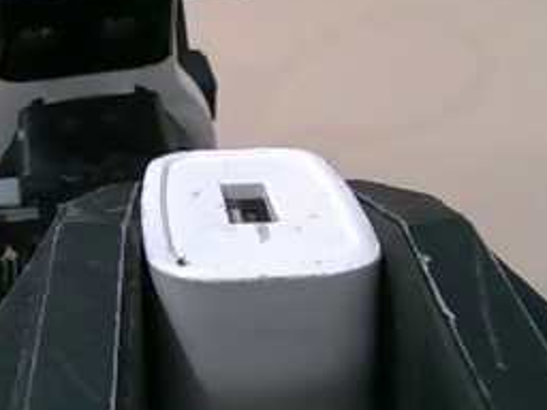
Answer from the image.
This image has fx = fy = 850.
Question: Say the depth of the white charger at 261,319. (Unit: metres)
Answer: About 0.074 metres.

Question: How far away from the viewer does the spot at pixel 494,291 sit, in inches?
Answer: About 2.9 inches.

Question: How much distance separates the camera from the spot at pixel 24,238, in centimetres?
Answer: About 19.6 centimetres.

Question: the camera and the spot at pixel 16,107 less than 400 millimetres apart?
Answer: Yes.

